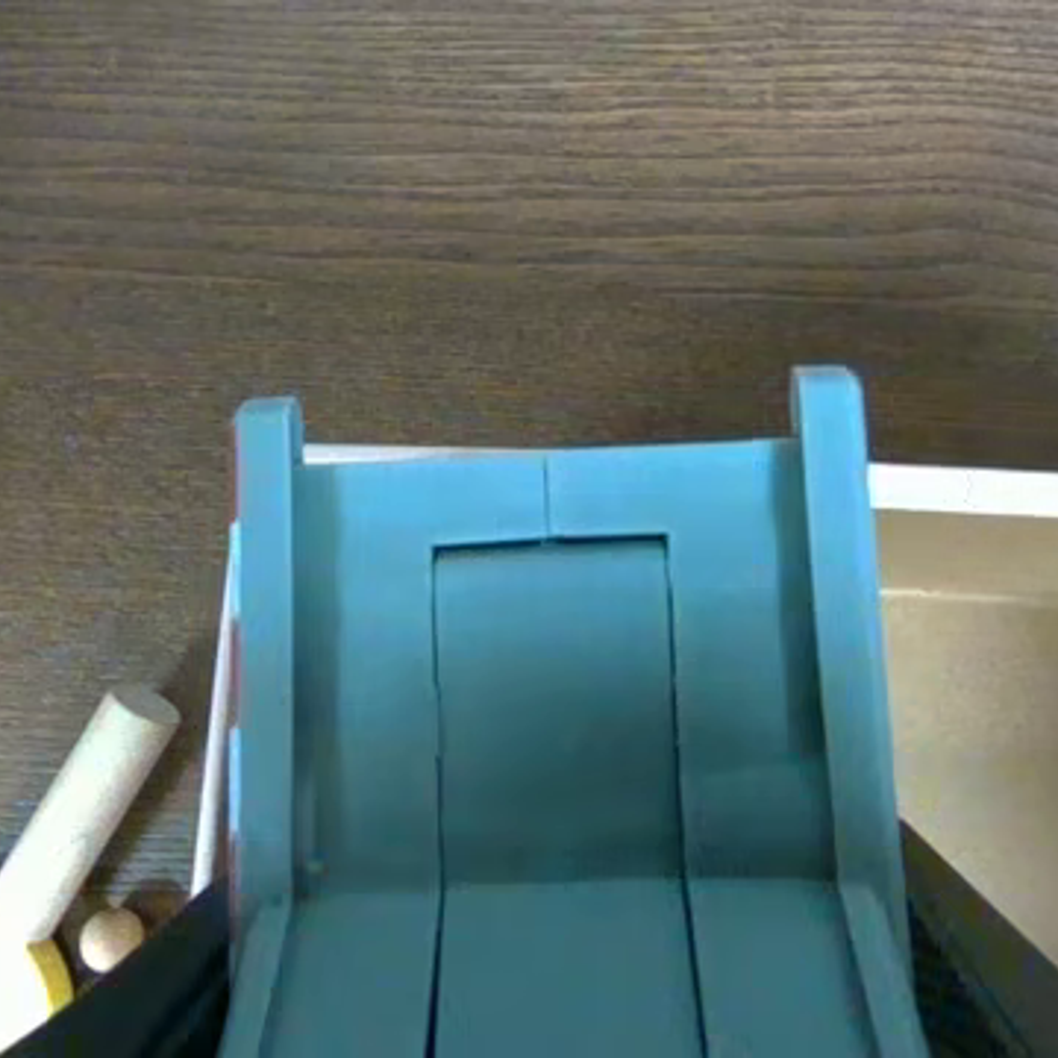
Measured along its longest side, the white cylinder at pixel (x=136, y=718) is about 5.5 centimetres.
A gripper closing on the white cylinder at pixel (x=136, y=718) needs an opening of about 1.4 centimetres.
